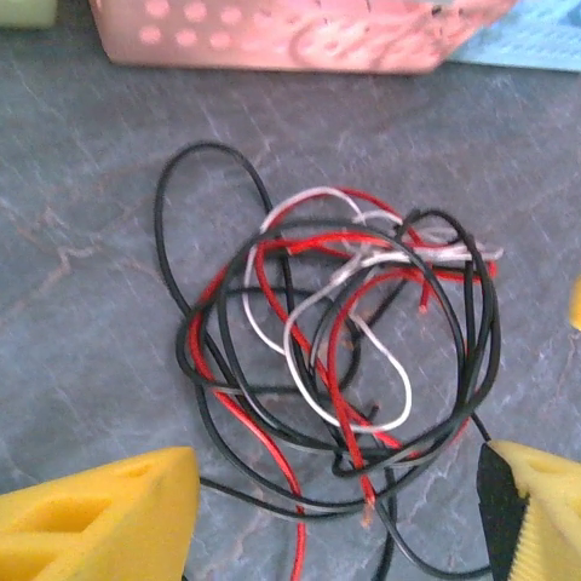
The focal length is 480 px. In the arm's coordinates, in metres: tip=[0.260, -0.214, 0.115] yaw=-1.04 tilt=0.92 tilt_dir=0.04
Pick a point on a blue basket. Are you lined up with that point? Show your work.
Blue basket: at (563, 35)
Where the gripper would land if it went straight down: (196, 462)
Offset right in the image ≈ 0.211 m
Offset up in the image ≈ 0.267 m
Image right, in the arm's axes = (cos(yaw), sin(yaw)) = (cos(-1.04), sin(-1.04)) = (0.506, -0.862)
Image up, in the arm's axes = (-sin(yaw), cos(yaw)) = (0.862, 0.506)
Move = offset right * image right + offset up * image up = 0.211 * (0.506, -0.862) + 0.267 * (0.862, 0.506) = (0.337, -0.047) m
Target = tip + move = (0.260, -0.214) + (0.337, -0.047) = (0.597, -0.261) m
Distance to move = sqrt(0.337^2 + (-0.047)^2) = 0.340 m
Lined up (within 0.02 m)? 0.340 >= 0.02, so no
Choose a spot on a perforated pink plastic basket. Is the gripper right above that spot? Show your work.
Perforated pink plastic basket: at (286, 35)
Where the gripper would land if it went straight down: (196, 462)
Offset right in the image ≈ 0.016 m
Offset up in the image ≈ 0.182 m
Image right, in the arm's axes = (cos(yaw), sin(yaw)) = (cos(-1.04), sin(-1.04)) = (0.506, -0.862)
Image up, in the arm's axes = (-sin(yaw), cos(yaw)) = (0.862, 0.506)
Move = offset right * image right + offset up * image up = 0.016 * (0.506, -0.862) + 0.182 * (0.862, 0.506) = (0.165, 0.078) m
Target = tip + move = (0.260, -0.214) + (0.165, 0.078) = (0.425, -0.136) m
Distance to move = sqrt(0.165^2 + 0.078^2) = 0.183 m
Lined up (within 0.02 m)? 0.183 >= 0.02, so no
